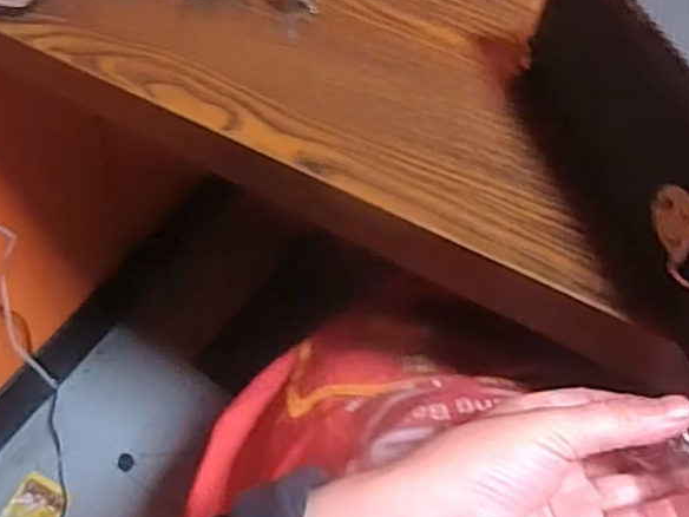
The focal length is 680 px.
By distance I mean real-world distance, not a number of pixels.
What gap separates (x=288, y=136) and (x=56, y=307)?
69.3 cm

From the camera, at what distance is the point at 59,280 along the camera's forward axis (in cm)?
93.7

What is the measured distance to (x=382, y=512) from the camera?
0.266 metres

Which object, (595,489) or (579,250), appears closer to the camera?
(595,489)

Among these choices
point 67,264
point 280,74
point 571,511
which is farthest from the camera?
point 67,264

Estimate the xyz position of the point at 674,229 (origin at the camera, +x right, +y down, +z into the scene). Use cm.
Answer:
(14.1, -1.6, 32.2)

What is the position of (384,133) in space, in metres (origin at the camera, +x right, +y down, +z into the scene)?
(0.022, -0.076, 0.410)

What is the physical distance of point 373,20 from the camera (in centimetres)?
47.7

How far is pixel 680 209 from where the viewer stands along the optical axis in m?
0.320

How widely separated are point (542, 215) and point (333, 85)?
149 millimetres

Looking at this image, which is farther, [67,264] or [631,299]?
[67,264]

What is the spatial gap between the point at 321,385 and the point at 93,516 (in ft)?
2.041

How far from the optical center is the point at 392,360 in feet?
1.670

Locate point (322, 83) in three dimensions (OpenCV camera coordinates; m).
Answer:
(-0.015, -0.114, 0.432)

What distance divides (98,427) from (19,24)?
27.95 inches

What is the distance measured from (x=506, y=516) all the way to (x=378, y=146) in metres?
0.209

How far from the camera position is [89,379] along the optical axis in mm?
1038

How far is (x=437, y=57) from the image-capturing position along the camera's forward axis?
0.455 m

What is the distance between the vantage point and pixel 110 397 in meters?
1.025

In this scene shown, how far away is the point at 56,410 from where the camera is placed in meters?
0.998

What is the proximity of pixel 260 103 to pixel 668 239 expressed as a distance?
0.760 feet

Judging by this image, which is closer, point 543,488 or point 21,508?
point 543,488

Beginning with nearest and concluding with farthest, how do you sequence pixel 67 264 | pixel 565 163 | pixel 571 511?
pixel 571 511 → pixel 565 163 → pixel 67 264
